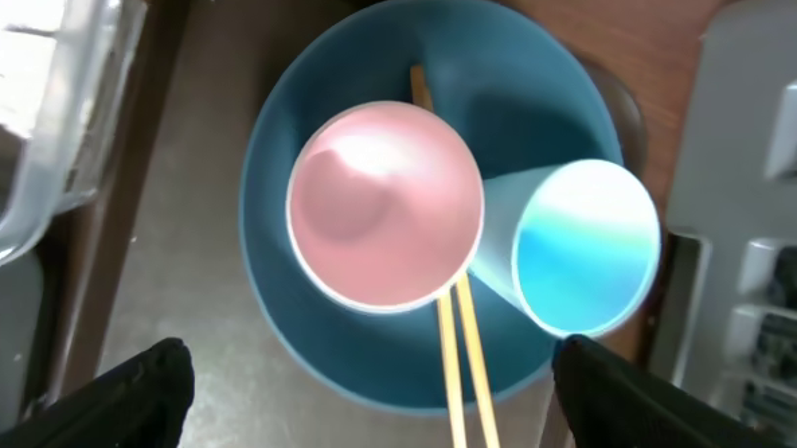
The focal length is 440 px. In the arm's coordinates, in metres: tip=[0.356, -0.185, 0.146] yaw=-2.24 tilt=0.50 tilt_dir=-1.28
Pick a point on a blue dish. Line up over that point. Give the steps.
Blue dish: pixel (342, 327)
Spot straight below the gripper: (314, 292)
Offset right in the picture: about 0.028 m
Offset up in the picture: about -0.038 m
Picture right, in the arm's axes = (cos(yaw), sin(yaw)) = (cos(-2.24), sin(-2.24)) = (-0.620, -0.784)
Picture up, in the arm's axes = (-sin(yaw), cos(yaw)) = (0.784, -0.620)
Move = offset right * picture right + offset up * picture up = 0.028 * (-0.620, -0.784) + (-0.038) * (0.784, -0.620) = (-0.047, 0.002) m
Goal = tip + move = (0.356, -0.185) + (-0.047, 0.002) = (0.309, -0.183) m
Distance to move = sqrt((-0.047)^2 + 0.002^2) = 0.047 m
Lined up before the move (within 0.02 m)? 0.047 >= 0.02, so no
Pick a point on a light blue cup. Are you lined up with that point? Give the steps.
Light blue cup: pixel (582, 248)
Spot straight below the gripper: (314, 292)
Offset right in the picture: about 0.144 m
Offset up in the picture: about 0.007 m
Picture right, in the arm's axes = (cos(yaw), sin(yaw)) = (cos(-2.24), sin(-2.24)) = (-0.620, -0.784)
Picture up, in the arm's axes = (-sin(yaw), cos(yaw)) = (0.784, -0.620)
Move = offset right * picture right + offset up * picture up = 0.144 * (-0.620, -0.784) + 0.007 * (0.784, -0.620) = (-0.084, -0.117) m
Goal = tip + move = (0.356, -0.185) + (-0.084, -0.117) = (0.272, -0.302) m
Distance to move = sqrt((-0.084)^2 + (-0.117)^2) = 0.144 m
Lined up (within 0.02 m)? 0.144 >= 0.02, so no
